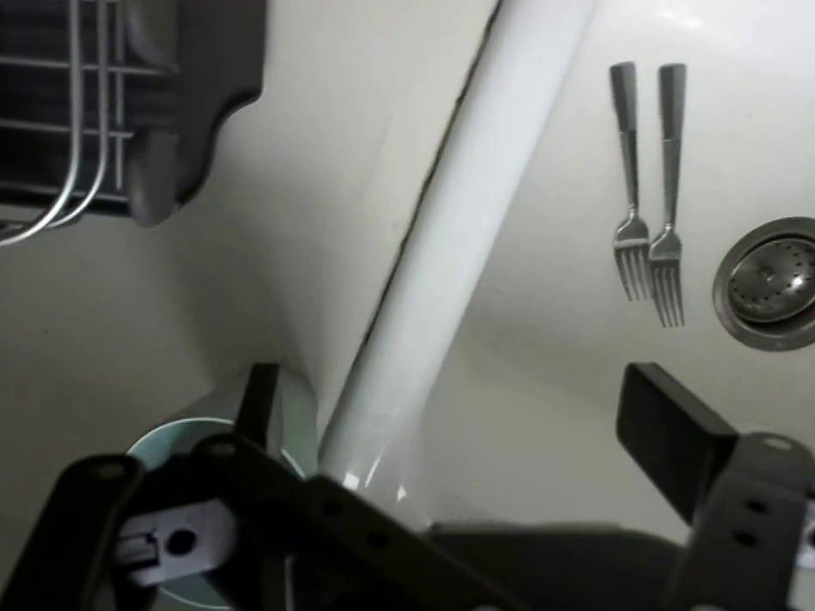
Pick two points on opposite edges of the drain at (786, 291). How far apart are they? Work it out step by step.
Physical size ≈ 11.1 cm
Edge pixels: (786, 219), (786, 349)
Size in pixels = 349 - 219 = 130 px
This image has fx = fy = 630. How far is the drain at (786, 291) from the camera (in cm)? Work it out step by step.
Distance from the camera = focal length · physical size / size in pixels = 630 · 11.1 / 130 = 53.8 cm
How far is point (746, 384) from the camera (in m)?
0.548
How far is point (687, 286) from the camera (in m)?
0.537
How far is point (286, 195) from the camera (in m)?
0.354
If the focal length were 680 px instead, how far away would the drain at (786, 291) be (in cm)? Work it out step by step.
Distance from the camera = focal length · physical size / size in pixels = 680 · 11.1 / 130 = 58.1 cm
